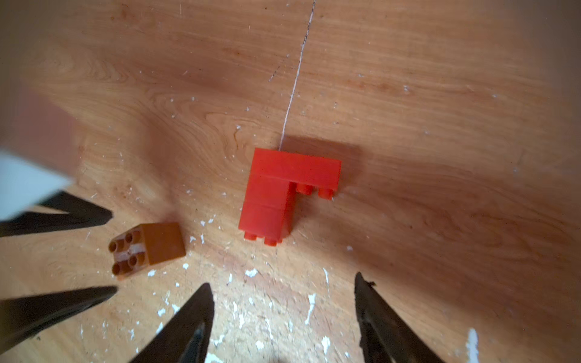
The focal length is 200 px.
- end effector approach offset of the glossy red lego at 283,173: 0.068 m
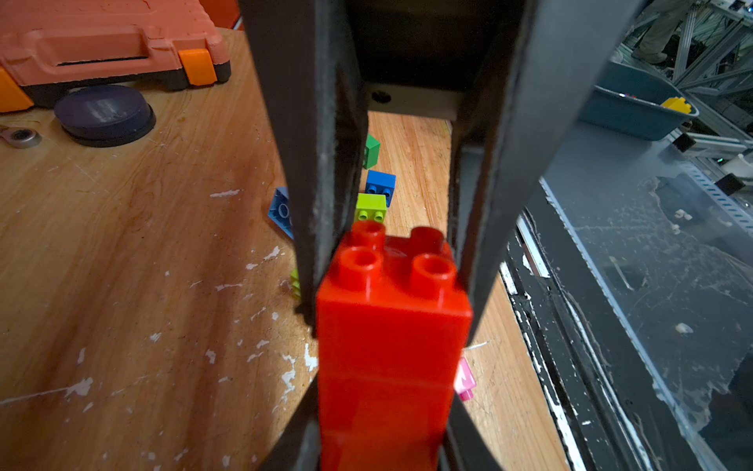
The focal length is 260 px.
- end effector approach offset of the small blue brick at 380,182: 0.213 m
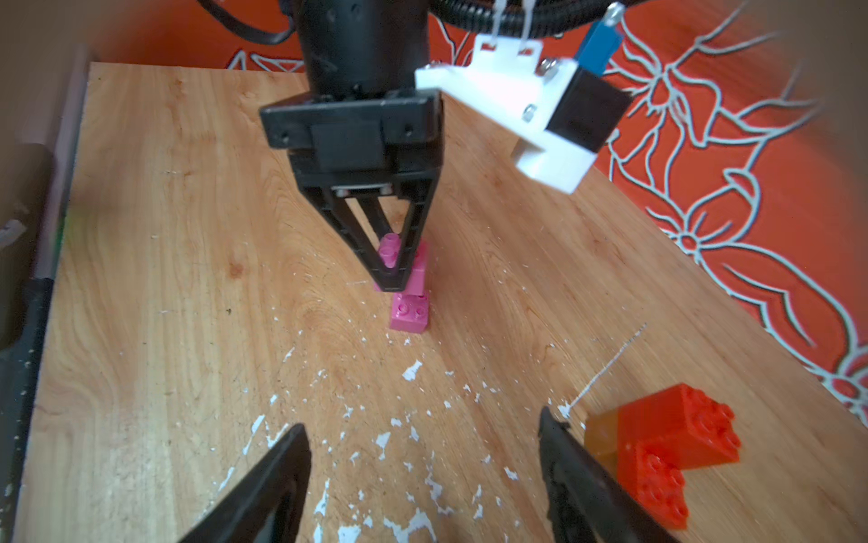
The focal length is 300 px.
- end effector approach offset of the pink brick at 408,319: 0.154 m
